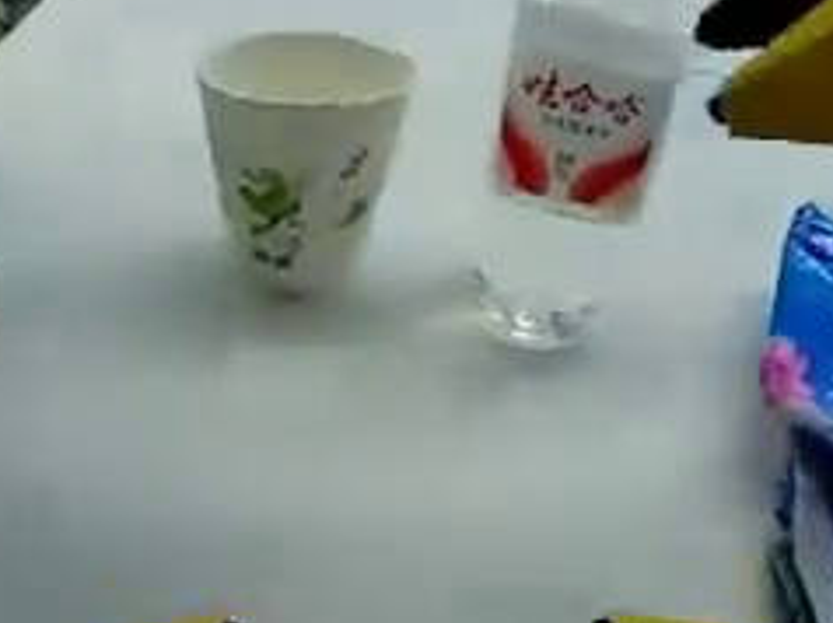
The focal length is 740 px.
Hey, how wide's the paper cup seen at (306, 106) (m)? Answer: Close to 0.060 m.
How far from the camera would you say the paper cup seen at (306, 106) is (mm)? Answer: The depth is 213 mm.
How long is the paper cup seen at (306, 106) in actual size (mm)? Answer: 91 mm or so.
